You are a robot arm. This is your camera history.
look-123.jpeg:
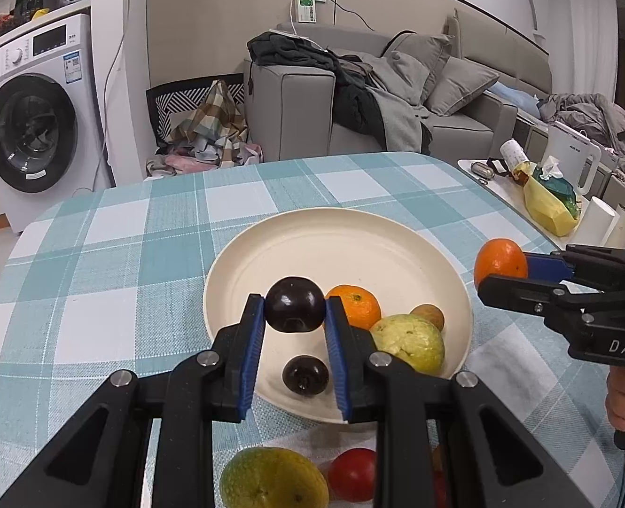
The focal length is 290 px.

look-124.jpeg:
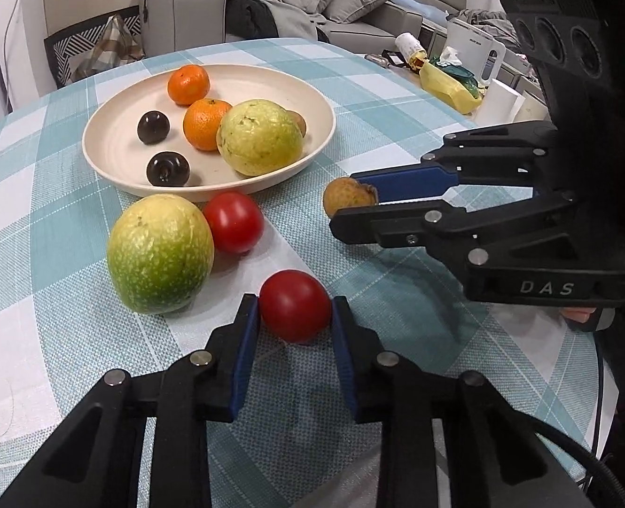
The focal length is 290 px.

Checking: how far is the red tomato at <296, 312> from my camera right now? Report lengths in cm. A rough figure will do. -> approx. 11cm
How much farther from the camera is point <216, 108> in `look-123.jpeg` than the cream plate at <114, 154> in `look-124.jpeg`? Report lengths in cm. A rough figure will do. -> 108cm
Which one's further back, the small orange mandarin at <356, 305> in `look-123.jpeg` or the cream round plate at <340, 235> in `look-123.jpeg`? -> the cream round plate
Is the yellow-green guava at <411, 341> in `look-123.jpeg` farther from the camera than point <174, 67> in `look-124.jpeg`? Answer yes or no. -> no
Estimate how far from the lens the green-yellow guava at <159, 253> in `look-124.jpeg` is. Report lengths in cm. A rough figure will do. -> approx. 9cm
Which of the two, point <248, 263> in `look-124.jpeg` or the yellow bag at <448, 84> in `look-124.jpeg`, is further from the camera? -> the yellow bag at <448, 84> in `look-124.jpeg`
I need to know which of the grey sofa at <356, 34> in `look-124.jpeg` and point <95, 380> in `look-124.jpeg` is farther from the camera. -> the grey sofa at <356, 34> in `look-124.jpeg`
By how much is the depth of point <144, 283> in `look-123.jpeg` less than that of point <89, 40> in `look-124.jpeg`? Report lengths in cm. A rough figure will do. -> 56cm
